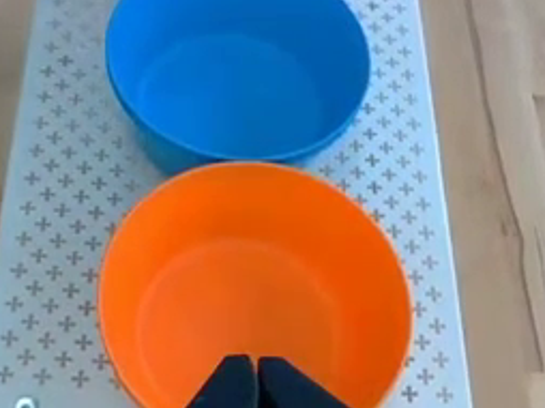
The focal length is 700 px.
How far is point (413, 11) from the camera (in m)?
0.399
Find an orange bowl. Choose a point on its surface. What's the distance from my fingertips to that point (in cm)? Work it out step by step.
Where the fingertips would meet: at (273, 395), depth ≈ 10.9 cm
Orange bowl: at (254, 269), depth ≈ 29.5 cm
Ahead = object depth - fingertip depth = 29.5 - 10.9 = 18.6 cm
Right of the fingertips ≈ 1.0 cm
Down from the fingertips ≈ -2.1 cm
Straight-line distance = √(ahead² + right² + down²) = √(18.6² + 1.0² + (-2.1)²) = 18.7 cm
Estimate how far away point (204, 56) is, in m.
0.357
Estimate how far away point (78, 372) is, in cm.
30.0
